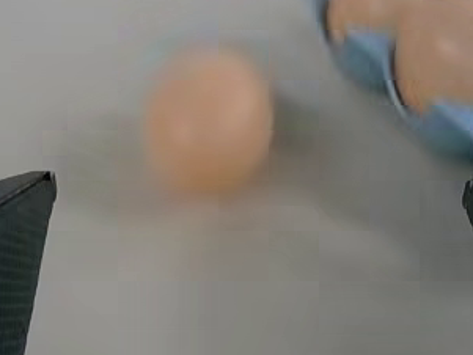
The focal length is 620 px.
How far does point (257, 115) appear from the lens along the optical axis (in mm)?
177

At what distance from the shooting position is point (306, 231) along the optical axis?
7.30 inches

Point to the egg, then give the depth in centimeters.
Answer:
(211, 118), 17.3 centimeters

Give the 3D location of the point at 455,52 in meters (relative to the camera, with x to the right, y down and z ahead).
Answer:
(0.069, -0.040, 0.196)

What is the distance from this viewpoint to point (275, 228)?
18.6 centimetres

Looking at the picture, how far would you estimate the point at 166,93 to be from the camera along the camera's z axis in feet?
0.586

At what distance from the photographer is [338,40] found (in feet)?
0.794

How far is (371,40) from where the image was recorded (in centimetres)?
21.7

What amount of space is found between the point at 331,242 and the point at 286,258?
15mm

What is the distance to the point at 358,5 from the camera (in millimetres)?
231

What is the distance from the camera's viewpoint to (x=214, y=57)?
18.7 cm

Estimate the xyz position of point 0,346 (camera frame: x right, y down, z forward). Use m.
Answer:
(-0.029, 0.021, 0.077)
